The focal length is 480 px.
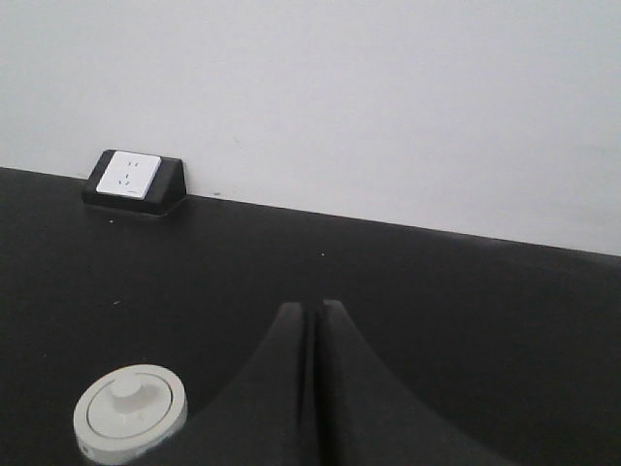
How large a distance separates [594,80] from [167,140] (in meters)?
0.643

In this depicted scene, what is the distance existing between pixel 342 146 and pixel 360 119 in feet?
0.170

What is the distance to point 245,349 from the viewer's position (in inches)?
20.95

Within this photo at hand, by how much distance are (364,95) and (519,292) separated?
349 millimetres

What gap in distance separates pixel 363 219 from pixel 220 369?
15.05 inches

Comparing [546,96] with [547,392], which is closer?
[547,392]

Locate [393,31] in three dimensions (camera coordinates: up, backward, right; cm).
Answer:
(25.2, -65.5, 11.0)

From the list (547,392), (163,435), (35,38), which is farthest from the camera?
(35,38)

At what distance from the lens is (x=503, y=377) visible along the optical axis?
1.688 ft

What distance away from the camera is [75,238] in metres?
0.713

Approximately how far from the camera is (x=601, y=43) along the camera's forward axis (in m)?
0.610

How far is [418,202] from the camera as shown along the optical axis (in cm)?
77.2

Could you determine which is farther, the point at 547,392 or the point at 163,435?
the point at 547,392

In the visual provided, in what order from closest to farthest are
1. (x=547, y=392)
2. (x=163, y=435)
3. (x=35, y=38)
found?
1. (x=163, y=435)
2. (x=547, y=392)
3. (x=35, y=38)

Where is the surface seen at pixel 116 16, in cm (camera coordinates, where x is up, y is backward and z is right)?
(30.3, -72.8, -29.3)

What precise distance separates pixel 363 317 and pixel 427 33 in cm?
38.5

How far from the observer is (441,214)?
0.774 metres

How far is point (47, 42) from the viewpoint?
776mm

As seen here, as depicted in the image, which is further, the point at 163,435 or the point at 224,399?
the point at 163,435

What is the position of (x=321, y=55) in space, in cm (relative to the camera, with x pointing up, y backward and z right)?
(23.2, -69.2, 1.4)

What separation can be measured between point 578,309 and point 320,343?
2.067 ft

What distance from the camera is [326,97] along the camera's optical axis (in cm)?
72.1

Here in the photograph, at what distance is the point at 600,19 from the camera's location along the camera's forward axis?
597 mm
